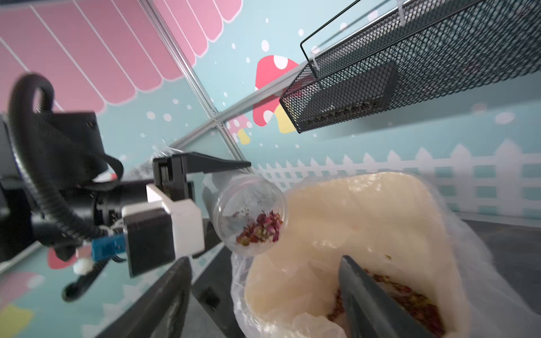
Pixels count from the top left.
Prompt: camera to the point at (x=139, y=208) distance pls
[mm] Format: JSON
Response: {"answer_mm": 136}

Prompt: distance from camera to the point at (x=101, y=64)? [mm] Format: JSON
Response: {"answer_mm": 626}

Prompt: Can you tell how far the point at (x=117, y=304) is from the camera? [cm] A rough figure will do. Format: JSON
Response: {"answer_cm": 61}

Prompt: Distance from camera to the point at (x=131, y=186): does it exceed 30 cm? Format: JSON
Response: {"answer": false}

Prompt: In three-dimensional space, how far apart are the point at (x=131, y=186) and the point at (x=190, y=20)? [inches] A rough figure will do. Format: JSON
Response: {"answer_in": 27}

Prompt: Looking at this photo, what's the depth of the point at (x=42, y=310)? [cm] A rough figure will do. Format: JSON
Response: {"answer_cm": 51}

